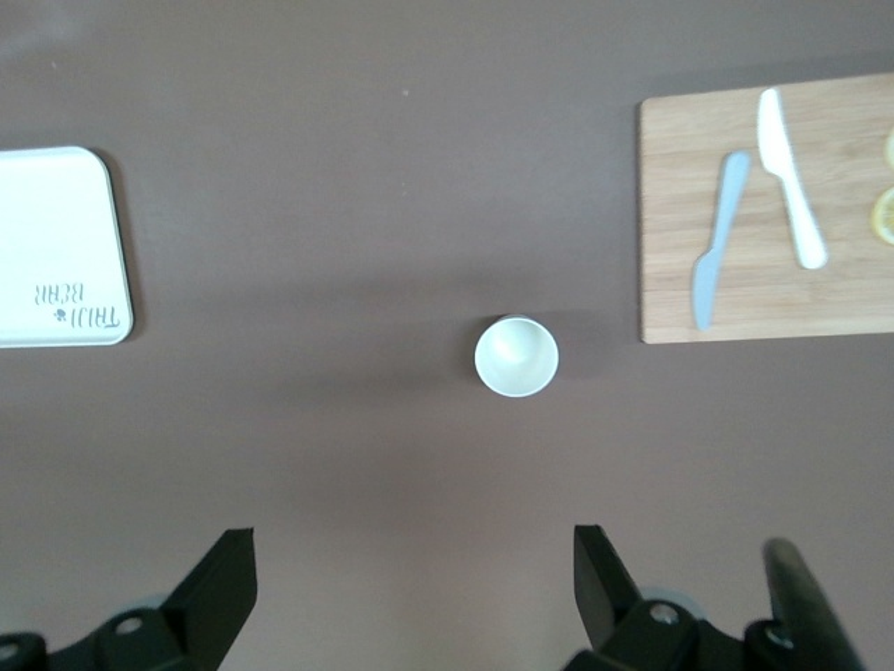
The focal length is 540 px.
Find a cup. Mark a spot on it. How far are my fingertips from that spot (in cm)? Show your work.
Where the fingertips would meet: pixel (414, 534), depth: about 16.4 cm
Cup: pixel (517, 352), depth: about 56.6 cm
Ahead = object depth - fingertip depth = 56.6 - 16.4 = 40.2 cm
Right of the fingertips: about 8.1 cm
Down from the fingertips: about -4.4 cm
Distance = sqrt(ahead^2 + right^2 + down^2) = sqrt(40.2^2 + 8.1^2 + (-4.4)^2) = 41.2 cm
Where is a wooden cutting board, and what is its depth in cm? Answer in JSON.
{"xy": [840, 119], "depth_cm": 49.8}
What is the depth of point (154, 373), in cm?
63.8
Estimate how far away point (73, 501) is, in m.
0.689
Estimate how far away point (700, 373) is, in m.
0.569
